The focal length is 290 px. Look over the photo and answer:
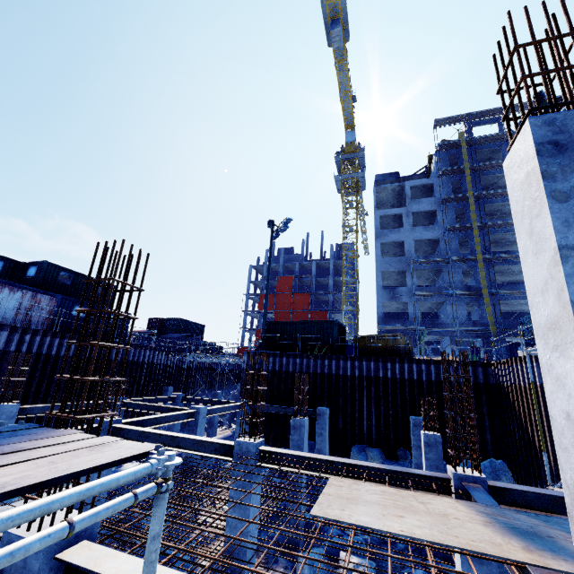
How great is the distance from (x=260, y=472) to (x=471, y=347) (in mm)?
31568

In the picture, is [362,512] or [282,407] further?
[282,407]

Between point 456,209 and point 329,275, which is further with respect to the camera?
point 329,275

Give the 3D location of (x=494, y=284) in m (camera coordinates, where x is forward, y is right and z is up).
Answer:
(31.86, 23.05, 0.25)

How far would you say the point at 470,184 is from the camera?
33.6 meters

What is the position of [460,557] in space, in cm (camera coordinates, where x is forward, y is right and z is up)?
(548, 331, -516)

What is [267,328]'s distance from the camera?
23.5 metres

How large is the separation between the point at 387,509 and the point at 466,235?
3736 cm

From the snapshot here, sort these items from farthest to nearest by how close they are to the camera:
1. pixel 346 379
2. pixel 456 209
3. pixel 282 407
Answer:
pixel 456 209 > pixel 346 379 > pixel 282 407

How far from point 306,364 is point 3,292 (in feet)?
60.5

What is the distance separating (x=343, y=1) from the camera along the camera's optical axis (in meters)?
39.1

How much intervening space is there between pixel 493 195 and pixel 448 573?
3735 cm

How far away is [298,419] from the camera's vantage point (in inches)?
467

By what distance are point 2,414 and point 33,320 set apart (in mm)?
9259

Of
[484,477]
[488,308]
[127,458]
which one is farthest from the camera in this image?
[488,308]

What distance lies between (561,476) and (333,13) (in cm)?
5554

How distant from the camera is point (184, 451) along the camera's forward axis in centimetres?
791

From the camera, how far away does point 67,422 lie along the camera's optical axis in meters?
3.17

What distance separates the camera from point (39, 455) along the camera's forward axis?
62.2 inches

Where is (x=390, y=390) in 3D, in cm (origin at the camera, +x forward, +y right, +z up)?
(1777, 641, -641)

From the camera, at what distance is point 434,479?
20.2ft

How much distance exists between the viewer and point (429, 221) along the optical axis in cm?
4022

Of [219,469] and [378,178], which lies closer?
[219,469]
